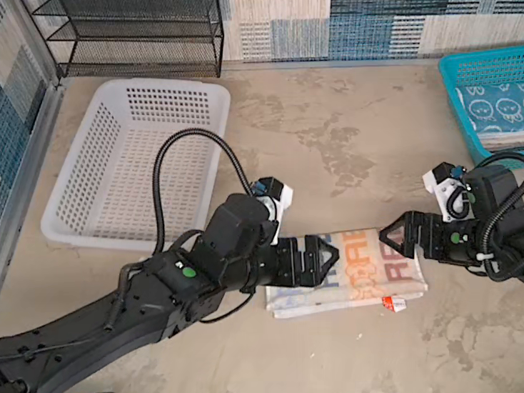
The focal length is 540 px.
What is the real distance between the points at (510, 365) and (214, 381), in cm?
45.0
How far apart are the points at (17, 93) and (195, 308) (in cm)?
75.5
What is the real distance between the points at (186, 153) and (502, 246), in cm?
62.3
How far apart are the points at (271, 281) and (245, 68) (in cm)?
62.4
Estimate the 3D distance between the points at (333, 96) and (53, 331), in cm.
79.3
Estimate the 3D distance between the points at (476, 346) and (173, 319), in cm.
51.3
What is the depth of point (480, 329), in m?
0.86
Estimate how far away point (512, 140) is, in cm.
106.4
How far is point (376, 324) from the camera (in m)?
0.87
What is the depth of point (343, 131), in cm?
111.2
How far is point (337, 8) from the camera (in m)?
1.16
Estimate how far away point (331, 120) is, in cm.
113.4
